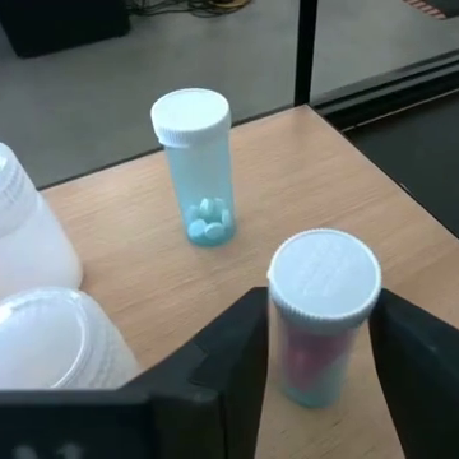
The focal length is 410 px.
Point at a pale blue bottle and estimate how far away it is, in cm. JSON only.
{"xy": [198, 166], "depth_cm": 14.8}
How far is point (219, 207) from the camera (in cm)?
16.8
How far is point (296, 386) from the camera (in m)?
0.126
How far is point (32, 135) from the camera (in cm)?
170.0
